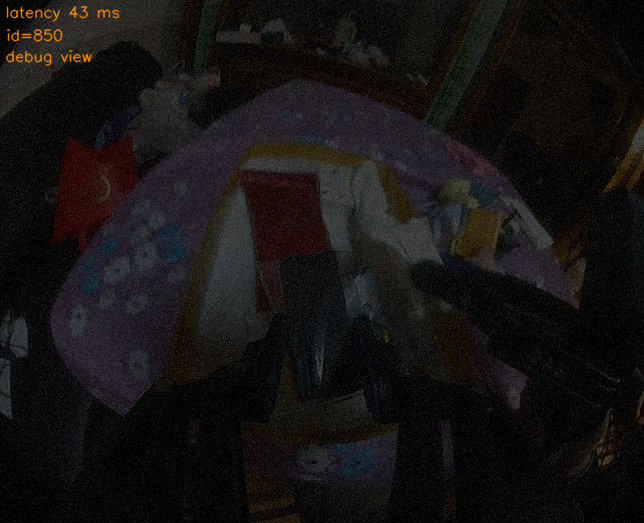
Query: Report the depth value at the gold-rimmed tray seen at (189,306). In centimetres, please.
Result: 13.0cm.
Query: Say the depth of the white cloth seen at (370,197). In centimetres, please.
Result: 24.6cm.
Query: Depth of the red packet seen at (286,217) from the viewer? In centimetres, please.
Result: 21.5cm.
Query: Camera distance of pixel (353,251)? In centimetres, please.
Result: 23.6cm.
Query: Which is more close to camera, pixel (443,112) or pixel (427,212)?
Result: Pixel (427,212).
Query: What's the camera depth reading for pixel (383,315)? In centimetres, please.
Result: 16.8cm.
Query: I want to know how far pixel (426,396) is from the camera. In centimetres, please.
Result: 6.1cm.
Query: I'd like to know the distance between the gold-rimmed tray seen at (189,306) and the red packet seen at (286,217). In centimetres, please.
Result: 11.7cm.
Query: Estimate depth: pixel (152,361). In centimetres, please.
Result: 13.0cm.
